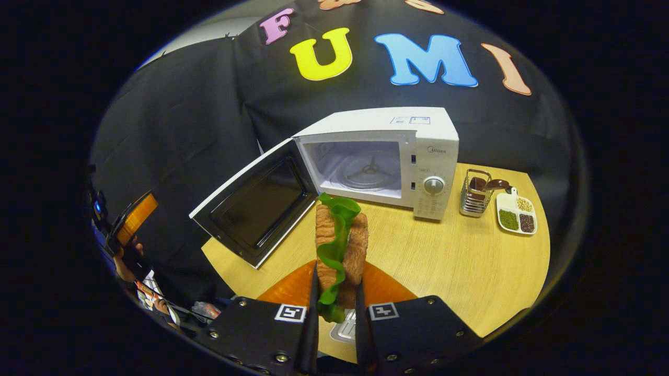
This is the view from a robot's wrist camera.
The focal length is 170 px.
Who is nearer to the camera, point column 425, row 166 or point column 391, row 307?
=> point column 391, row 307
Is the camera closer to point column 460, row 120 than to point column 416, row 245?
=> no
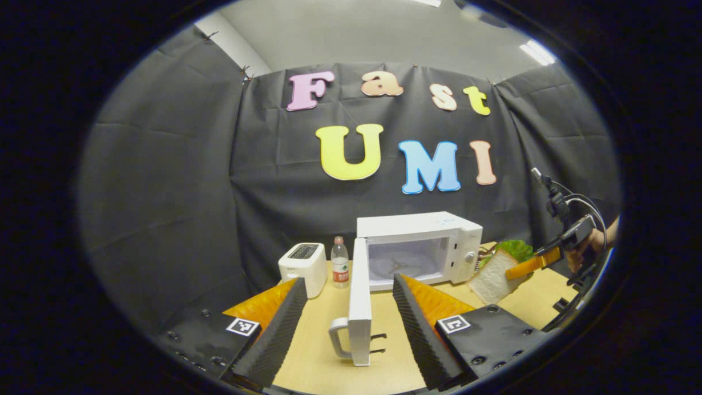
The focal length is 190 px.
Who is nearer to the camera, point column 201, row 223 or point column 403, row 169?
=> point column 201, row 223
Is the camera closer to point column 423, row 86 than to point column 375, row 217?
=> no
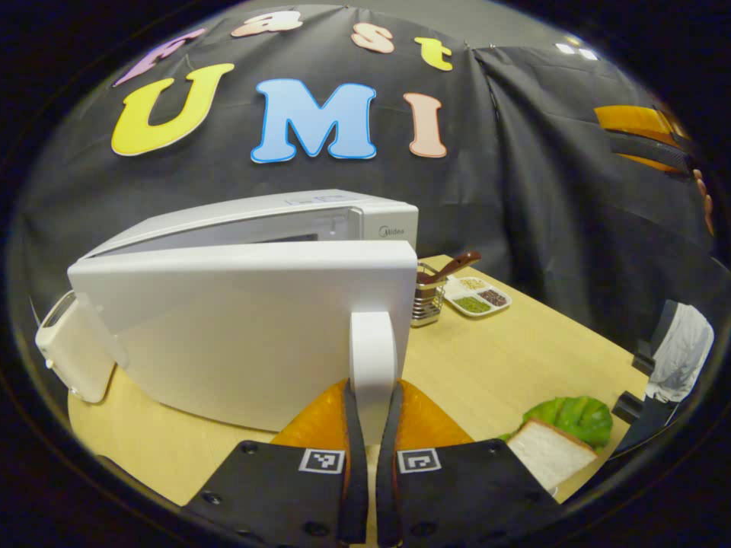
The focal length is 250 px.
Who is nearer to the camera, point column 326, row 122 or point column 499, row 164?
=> point column 326, row 122
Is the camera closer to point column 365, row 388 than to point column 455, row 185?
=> yes
